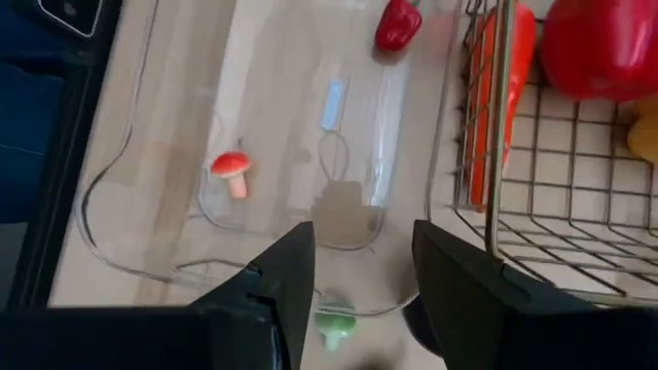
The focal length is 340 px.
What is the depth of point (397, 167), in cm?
25.7
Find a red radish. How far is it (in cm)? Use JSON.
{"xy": [397, 25], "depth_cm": 23.8}
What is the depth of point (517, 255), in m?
0.25
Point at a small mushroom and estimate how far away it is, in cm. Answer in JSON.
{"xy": [231, 168], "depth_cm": 23.2}
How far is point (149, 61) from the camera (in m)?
0.27
